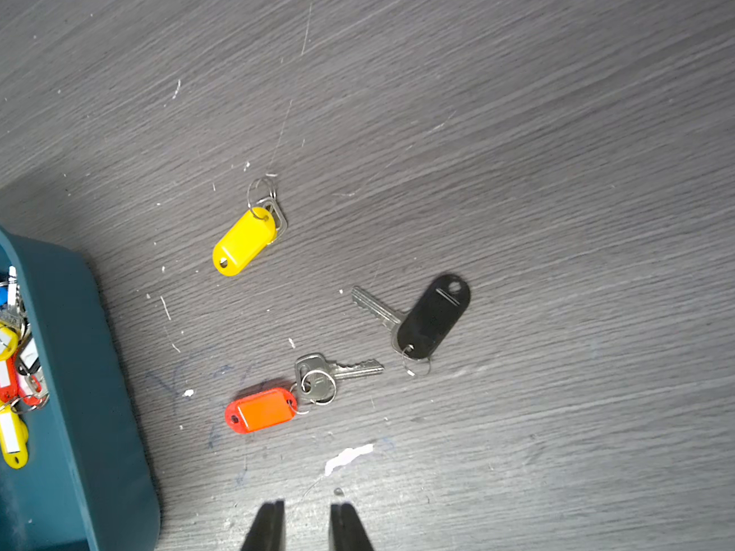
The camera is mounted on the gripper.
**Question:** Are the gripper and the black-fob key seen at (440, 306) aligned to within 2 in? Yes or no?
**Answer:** no

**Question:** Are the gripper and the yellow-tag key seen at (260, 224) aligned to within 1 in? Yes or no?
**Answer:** no

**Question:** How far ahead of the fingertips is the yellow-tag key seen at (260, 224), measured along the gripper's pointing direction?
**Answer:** roughly 16.5 cm

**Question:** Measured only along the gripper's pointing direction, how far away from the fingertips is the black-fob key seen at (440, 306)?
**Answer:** roughly 12.3 cm

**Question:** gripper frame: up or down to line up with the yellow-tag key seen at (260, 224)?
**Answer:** up

